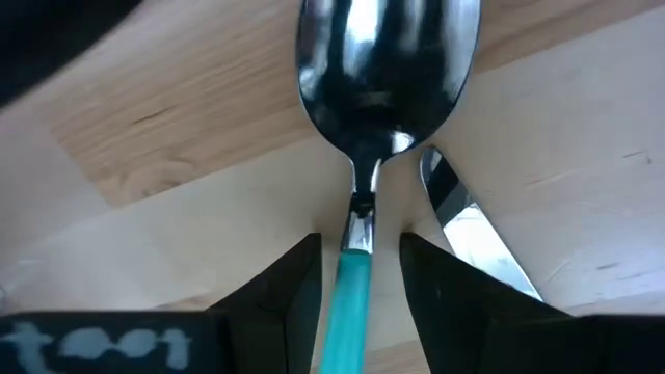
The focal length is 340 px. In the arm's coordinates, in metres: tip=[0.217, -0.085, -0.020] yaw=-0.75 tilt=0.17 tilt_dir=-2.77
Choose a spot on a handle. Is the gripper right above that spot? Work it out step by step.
Handle: at (351, 286)
Going straight down, the gripper lands at: (365, 248)
Offset right in the picture: about -0.004 m
Offset up in the picture: about -0.006 m
Picture right, in the arm's axes = (cos(yaw), sin(yaw)) = (cos(-0.75), sin(-0.75)) = (0.732, -0.682)
Picture up, in the arm's axes = (-sin(yaw), cos(yaw)) = (0.682, 0.732)
Move = offset right * picture right + offset up * picture up = -0.004 * (0.732, -0.682) + (-0.006) * (0.682, 0.732) = (-0.007, -0.002) m
Goal = tip + move = (0.217, -0.085) + (-0.007, -0.002) = (0.210, -0.087) m
Distance to move = sqrt((-0.007)^2 + (-0.002)^2) = 0.007 m
Lined up (within 0.02 m)? 0.007 < 0.02, so yes
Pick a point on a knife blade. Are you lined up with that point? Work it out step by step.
Knife blade: at (456, 224)
Going straight down, the gripper lands at: (365, 248)
Offset right in the picture: about 0.027 m
Offset up in the picture: about 0.010 m
Picture right, in the arm's axes = (cos(yaw), sin(yaw)) = (cos(-0.75), sin(-0.75)) = (0.732, -0.682)
Picture up, in the arm's axes = (-sin(yaw), cos(yaw)) = (0.682, 0.732)
Move = offset right * picture right + offset up * picture up = 0.027 * (0.732, -0.682) + 0.010 * (0.682, 0.732) = (0.027, -0.011) m
Goal = tip + move = (0.217, -0.085) + (0.027, -0.011) = (0.244, -0.096) m
Distance to move = sqrt(0.027^2 + (-0.011)^2) = 0.029 m
Lined up (within 0.02 m)? 0.029 >= 0.02, so no
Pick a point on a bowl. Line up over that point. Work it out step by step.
Bowl: at (384, 62)
Going straight down, the gripper lands at: (365, 248)
Offset right in the picture: about 0.002 m
Offset up in the picture: about 0.058 m
Picture right, in the arm's axes = (cos(yaw), sin(yaw)) = (cos(-0.75), sin(-0.75)) = (0.732, -0.682)
Picture up, in the arm's axes = (-sin(yaw), cos(yaw)) = (0.682, 0.732)
Move = offset right * picture right + offset up * picture up = 0.002 * (0.732, -0.682) + 0.058 * (0.682, 0.732) = (0.041, 0.041) m
Goal = tip + move = (0.217, -0.085) + (0.041, 0.041) = (0.258, -0.044) m
Distance to move = sqrt(0.041^2 + 0.041^2) = 0.058 m
Lined up to begin with (within 0.02 m)? 0.058 >= 0.02, so no
